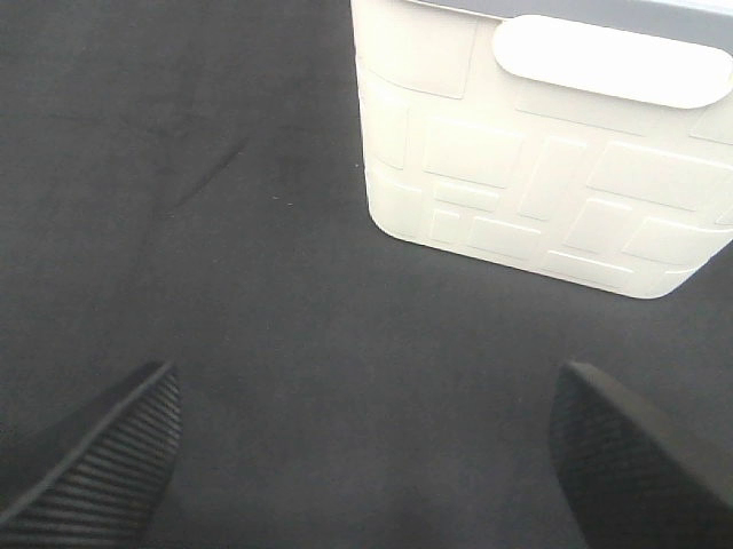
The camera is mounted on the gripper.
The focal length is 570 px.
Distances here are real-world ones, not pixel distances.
Input: How far would I have to move to get from the spot at (381,117) to the spot at (260,530) in a straight line?
Output: 0.218 m
Input: I want to know how far the spot at (424,517) is from the camera.
Output: 0.294 m
Input: Can you see whether the spot at (381,117) or the spot at (211,168) is farther from the camera?
Output: the spot at (211,168)
Input: Compare the depth of the spot at (711,196) and the spot at (544,208). Which is farther?
Output: the spot at (544,208)
Input: Depth estimate for the spot at (215,390), please.
Output: 0.331 m
